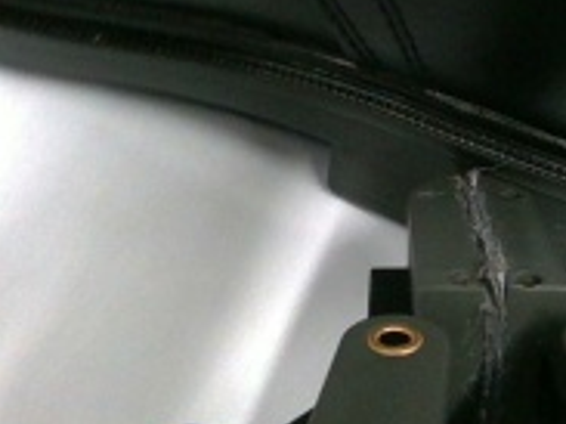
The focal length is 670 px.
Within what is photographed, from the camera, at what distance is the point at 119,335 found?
0.14 metres

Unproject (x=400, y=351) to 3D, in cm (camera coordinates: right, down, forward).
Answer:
(1.3, 1.5, 7.0)

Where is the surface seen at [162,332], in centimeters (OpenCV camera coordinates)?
(-2.3, 2.3, 13.8)

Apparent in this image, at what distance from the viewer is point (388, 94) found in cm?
12.0

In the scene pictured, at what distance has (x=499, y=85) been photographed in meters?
0.12

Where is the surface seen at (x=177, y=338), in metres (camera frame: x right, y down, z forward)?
(-0.020, 0.025, 0.138)

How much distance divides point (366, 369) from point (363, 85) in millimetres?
70

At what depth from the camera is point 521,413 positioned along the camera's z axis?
0.256 feet

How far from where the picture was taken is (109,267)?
14.3 centimetres

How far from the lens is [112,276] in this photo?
0.466ft

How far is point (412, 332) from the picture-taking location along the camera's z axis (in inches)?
2.84

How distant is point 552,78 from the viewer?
109 mm

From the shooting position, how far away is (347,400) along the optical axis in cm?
6.4
